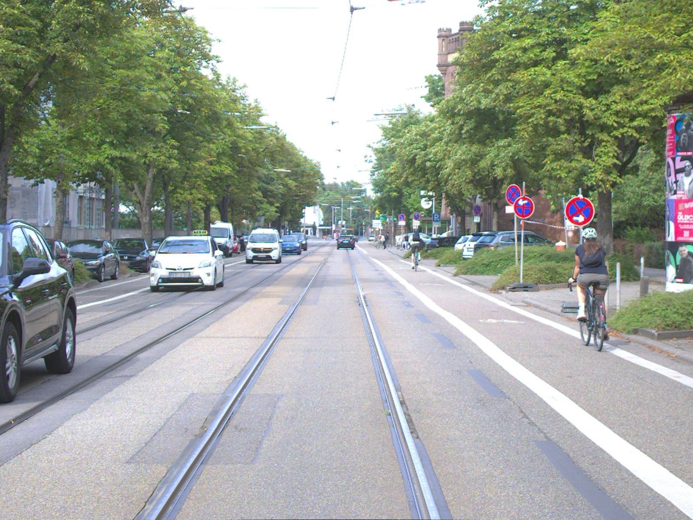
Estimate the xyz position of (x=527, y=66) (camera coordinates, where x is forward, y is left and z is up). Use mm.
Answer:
(43805, -5344, 5676)

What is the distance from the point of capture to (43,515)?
795 cm

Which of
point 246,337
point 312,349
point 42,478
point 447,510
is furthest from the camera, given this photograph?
point 246,337

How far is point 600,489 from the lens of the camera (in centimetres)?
902

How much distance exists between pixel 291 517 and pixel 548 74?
115 feet

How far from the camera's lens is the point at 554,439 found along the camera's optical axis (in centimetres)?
1120

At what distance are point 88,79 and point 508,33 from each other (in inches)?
494

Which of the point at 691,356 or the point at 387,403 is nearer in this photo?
the point at 387,403

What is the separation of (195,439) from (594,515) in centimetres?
382

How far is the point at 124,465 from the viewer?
31.8 feet

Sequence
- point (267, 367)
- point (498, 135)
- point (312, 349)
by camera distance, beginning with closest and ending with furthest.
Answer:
1. point (267, 367)
2. point (312, 349)
3. point (498, 135)

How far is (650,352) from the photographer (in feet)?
66.9

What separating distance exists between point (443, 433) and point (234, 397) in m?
3.17

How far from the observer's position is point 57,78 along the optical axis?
123 feet

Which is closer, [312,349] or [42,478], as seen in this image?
[42,478]

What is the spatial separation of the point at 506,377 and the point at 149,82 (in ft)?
107

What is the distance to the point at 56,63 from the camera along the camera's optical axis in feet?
120

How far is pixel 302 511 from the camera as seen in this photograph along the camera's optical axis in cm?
809

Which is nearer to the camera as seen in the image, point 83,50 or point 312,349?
point 312,349

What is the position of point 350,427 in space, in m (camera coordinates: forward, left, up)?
(11.74, -0.03, -1.31)

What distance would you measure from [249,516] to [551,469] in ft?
8.49

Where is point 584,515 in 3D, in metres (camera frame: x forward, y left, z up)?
(8.13, -1.30, -1.39)

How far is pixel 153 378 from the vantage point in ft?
50.9
